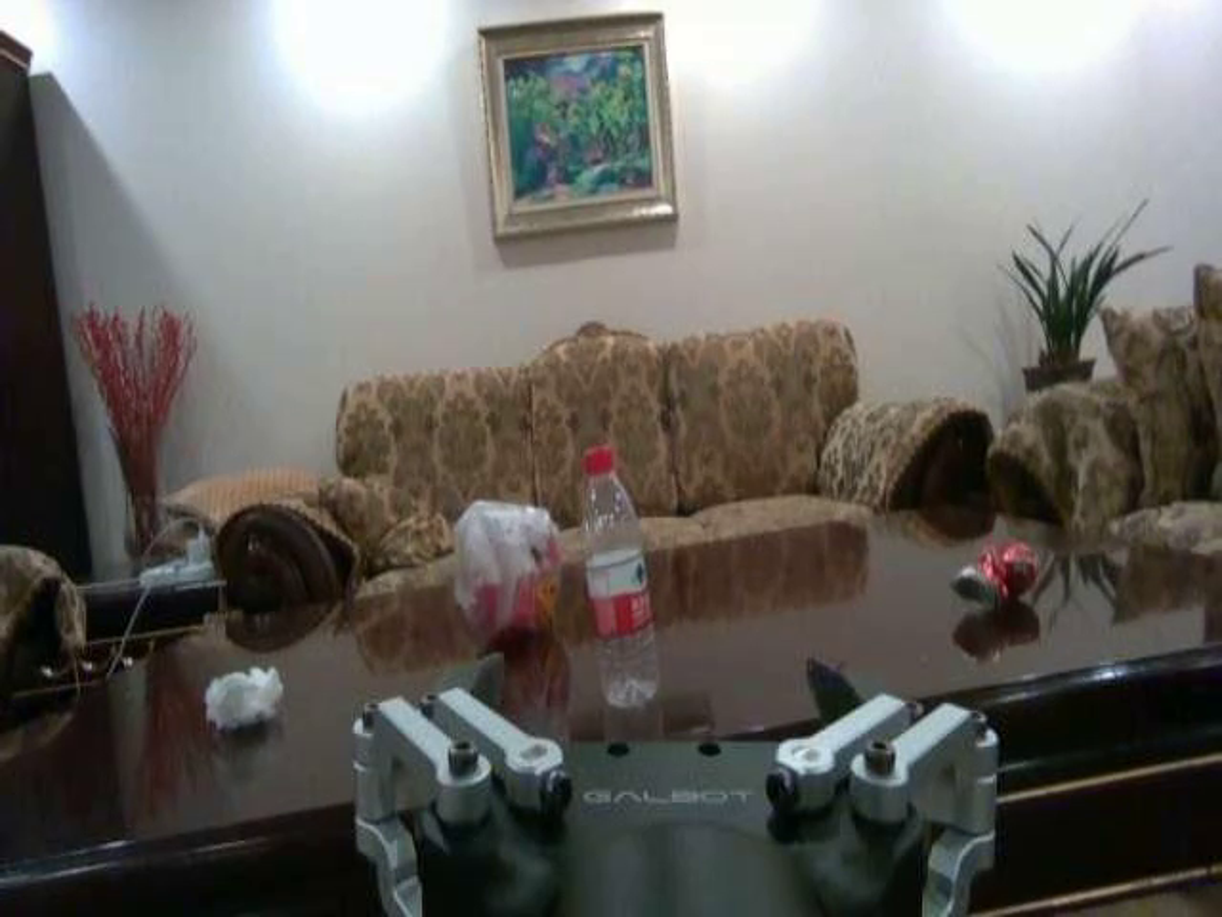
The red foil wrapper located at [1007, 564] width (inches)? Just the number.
2.9

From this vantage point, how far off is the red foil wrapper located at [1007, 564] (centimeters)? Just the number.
78.9

